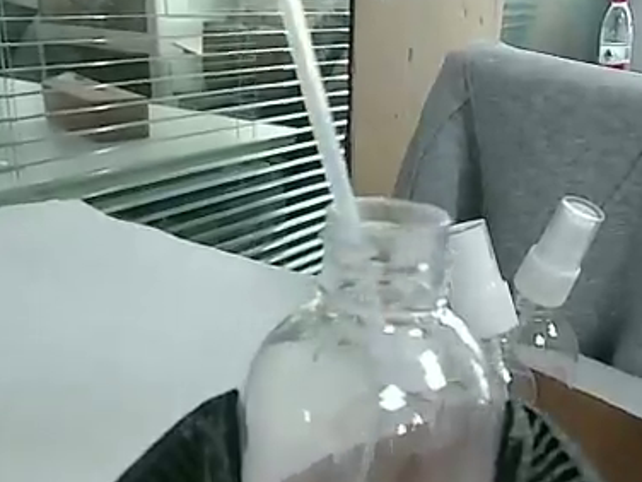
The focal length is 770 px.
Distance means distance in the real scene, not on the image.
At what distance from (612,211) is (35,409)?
0.35 meters

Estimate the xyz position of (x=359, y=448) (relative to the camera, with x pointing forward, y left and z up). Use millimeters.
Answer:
(115, -6, -32)

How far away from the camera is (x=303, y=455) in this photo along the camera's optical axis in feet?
0.38

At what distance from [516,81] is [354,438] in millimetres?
411

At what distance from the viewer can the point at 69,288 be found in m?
0.55

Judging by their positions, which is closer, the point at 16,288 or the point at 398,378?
the point at 398,378

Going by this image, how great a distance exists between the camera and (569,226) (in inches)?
11.67

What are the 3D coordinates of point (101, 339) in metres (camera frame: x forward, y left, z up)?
(0.481, 0.134, -0.061)

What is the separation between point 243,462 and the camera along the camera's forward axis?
0.12m

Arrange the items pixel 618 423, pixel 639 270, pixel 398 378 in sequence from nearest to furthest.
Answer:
pixel 398 378, pixel 618 423, pixel 639 270

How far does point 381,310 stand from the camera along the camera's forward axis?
0.11m

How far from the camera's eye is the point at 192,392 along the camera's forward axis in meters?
0.42

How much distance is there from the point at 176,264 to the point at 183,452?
0.49 meters

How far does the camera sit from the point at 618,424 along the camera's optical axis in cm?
33.5

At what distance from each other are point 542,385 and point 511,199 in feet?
0.65

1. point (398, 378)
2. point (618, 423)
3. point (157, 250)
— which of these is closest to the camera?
point (398, 378)

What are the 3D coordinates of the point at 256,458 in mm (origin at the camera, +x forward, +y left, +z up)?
(120, 10, -34)

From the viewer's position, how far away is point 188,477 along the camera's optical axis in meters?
0.11

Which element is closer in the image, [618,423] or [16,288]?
[618,423]

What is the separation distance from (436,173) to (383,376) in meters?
0.44

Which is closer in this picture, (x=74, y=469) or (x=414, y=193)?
(x=74, y=469)

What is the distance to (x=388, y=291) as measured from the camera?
0.11 meters

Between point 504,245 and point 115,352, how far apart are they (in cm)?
26.2
